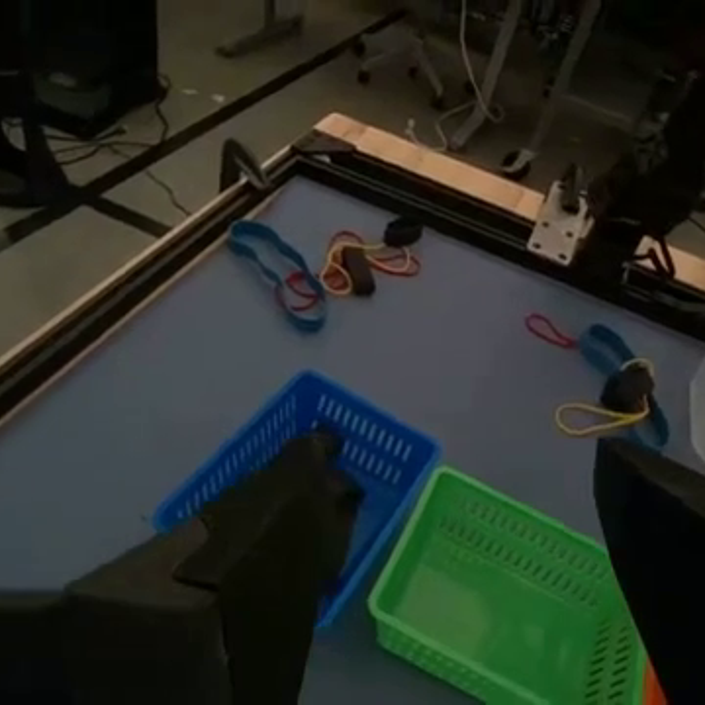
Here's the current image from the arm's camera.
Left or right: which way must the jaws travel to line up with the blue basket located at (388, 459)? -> left
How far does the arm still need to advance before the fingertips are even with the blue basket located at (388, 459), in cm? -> 29.9
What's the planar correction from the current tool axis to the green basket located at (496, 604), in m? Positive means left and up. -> [-0.044, -0.235]
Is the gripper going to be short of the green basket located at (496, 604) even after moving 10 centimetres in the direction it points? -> Yes.
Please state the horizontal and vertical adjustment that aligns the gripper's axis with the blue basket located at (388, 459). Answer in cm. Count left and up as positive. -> [2.7, -16.4]
